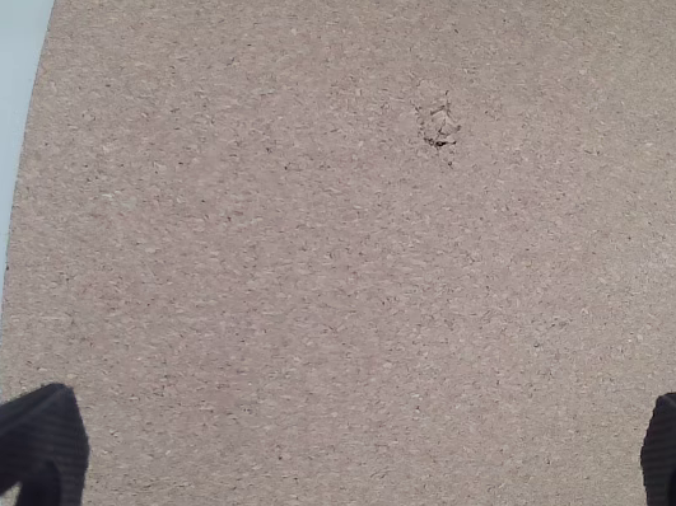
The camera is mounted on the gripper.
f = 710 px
> What is the depth value of point [70, 468]? Give it in centimetres. Round it. Return JSON.
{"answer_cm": 9}
> What is the depth value of point [75, 51]? Give it in centimetres. Round it. Return JSON.
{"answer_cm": 18}
> What is the depth value of point [101, 122]? Give it in centimetres. Round it. Return JSON.
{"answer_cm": 18}
> What is the depth value of point [493, 188]? Give it in centimetres. Round it. Return JSON.
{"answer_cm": 20}
> What is the depth value of point [322, 304]? Give it in centimetres. Round it. Return JSON.
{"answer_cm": 19}
> What is the depth value of point [186, 33]? Give it in centimetres. Round it. Return JSON.
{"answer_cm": 19}
> How far from the camera would you say point [89, 27] is? Give it in centimetres. Round it. Return JSON.
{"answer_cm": 18}
